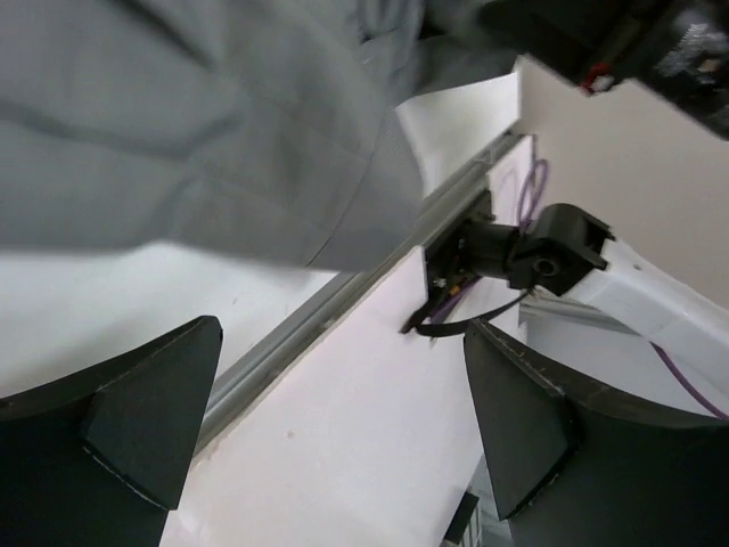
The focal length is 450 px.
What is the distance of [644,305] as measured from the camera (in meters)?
0.427

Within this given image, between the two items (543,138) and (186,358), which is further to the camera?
(543,138)

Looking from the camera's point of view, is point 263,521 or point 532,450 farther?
point 263,521

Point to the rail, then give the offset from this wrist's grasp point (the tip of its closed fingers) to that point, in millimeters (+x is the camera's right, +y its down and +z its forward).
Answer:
(330,308), offset (-14, 7, 199)

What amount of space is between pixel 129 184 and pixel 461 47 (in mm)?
258

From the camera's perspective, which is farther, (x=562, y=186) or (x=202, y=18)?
(x=562, y=186)

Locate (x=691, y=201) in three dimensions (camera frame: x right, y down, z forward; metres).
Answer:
(0.465, -0.106, 0.611)

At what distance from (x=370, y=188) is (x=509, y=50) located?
0.172 metres

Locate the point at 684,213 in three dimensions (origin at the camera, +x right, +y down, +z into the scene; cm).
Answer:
(46.4, -9.1, 62.5)

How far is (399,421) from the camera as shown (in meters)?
0.477

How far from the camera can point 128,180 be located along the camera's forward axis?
0.189m

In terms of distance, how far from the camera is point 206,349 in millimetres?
141

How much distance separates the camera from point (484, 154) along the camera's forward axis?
1.844ft

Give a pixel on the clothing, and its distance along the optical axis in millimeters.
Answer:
[205, 125], 202 millimeters

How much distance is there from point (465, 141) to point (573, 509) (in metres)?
0.479

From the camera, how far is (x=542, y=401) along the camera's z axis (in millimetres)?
86

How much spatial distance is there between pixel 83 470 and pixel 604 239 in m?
0.482

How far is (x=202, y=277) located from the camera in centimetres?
24.1

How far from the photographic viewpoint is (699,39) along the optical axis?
0.824ft
